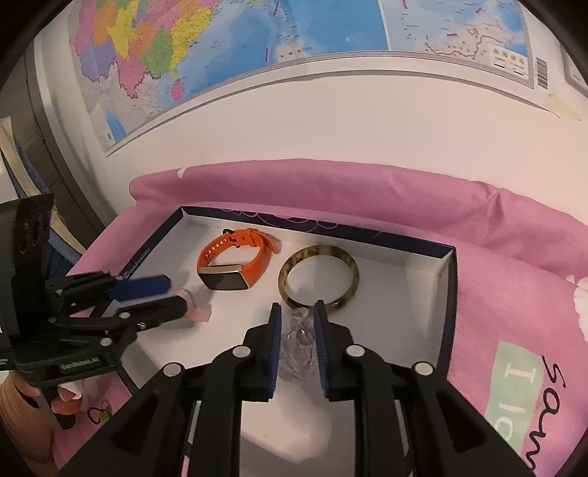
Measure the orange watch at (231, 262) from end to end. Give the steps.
True span: about 6.7 cm
Endpoints: (212, 289), (256, 230)
Apparent span = sqrt((256 - 212)^2 + (289 - 230)^2) = 74 px
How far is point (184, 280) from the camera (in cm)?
20.8
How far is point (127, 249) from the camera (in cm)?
28.6
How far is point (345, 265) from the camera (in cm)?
17.8
